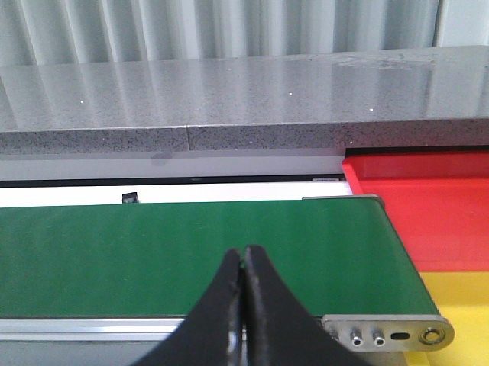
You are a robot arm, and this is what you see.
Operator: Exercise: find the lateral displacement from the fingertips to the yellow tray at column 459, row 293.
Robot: Roughly 183 mm right.
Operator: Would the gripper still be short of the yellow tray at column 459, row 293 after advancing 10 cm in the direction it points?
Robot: Yes
